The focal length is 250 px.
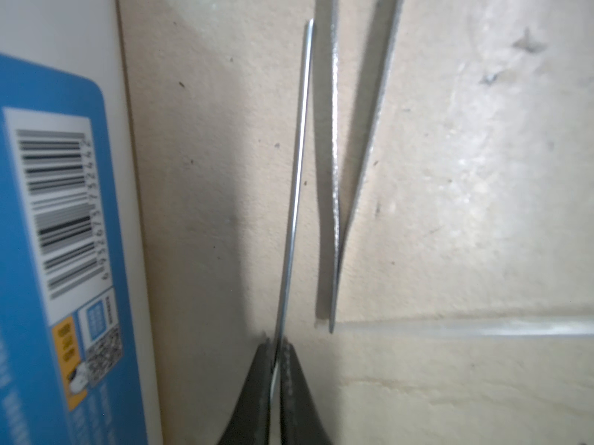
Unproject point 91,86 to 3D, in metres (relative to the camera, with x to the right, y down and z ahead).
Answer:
(-0.055, -0.034, 0.062)

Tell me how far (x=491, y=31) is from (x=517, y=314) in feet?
0.252

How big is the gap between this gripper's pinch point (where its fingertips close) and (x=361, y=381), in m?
0.034

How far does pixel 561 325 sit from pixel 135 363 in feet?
0.463

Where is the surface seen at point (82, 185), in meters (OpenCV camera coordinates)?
(-0.056, -0.009, 0.060)

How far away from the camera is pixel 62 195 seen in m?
0.055

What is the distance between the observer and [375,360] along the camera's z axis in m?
0.096

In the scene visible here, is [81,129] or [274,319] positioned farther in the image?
[274,319]

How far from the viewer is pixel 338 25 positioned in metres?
0.070

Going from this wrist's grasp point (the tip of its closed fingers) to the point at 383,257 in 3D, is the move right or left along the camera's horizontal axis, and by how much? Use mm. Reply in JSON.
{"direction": "right", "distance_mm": 37}

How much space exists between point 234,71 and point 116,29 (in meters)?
0.042

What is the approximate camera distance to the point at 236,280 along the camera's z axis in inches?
3.78

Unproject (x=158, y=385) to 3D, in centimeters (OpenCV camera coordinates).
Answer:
(-6.7, 7.3, 11.7)

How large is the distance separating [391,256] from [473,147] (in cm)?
3.7

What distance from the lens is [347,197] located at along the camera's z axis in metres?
0.082

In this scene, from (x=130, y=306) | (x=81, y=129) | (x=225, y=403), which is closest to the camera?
(x=81, y=129)

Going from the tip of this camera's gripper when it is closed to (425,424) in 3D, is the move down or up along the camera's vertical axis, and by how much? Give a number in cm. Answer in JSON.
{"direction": "down", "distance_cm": 2.2}

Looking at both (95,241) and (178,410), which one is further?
(178,410)

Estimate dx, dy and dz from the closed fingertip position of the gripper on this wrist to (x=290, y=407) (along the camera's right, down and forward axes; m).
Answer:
(0.007, -0.004, -0.030)

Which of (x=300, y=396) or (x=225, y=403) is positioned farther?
(x=225, y=403)

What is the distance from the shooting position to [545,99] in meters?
0.069

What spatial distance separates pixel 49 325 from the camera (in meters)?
0.054

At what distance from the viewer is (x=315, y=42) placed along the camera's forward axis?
7.2cm

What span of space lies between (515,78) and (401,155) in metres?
0.032

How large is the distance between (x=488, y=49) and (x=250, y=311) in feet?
0.348

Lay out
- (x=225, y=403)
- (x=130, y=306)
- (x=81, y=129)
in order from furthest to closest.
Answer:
(x=225, y=403) → (x=130, y=306) → (x=81, y=129)

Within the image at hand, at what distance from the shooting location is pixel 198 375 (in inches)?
4.38
